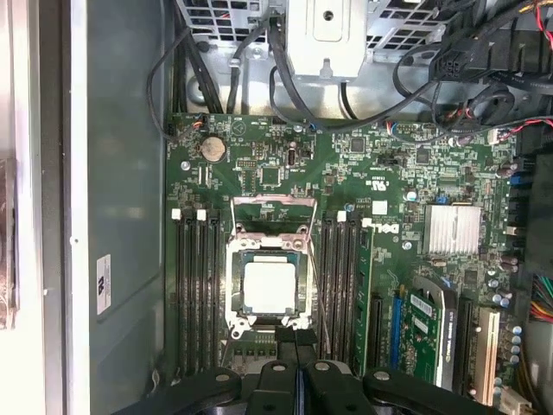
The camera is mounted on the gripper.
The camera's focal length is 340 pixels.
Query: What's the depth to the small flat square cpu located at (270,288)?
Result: 29.5 centimetres.
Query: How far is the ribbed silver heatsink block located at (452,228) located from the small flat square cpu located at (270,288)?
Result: 16.6 centimetres.
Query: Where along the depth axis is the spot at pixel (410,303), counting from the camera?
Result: 28.0 centimetres.
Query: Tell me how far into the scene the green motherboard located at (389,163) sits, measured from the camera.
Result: 29.4 centimetres.
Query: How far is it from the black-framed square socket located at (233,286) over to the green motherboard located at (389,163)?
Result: 17.2 centimetres.
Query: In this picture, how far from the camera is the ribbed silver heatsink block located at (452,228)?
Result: 29.6 centimetres.
